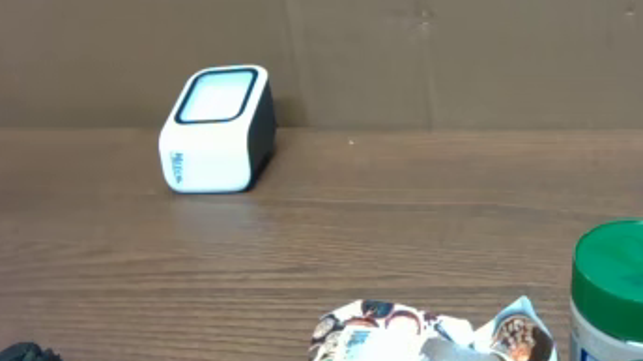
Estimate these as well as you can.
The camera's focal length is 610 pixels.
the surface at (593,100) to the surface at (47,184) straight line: 580 millimetres.
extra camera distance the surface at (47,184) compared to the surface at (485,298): 292 millimetres.
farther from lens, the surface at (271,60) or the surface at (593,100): The surface at (271,60).
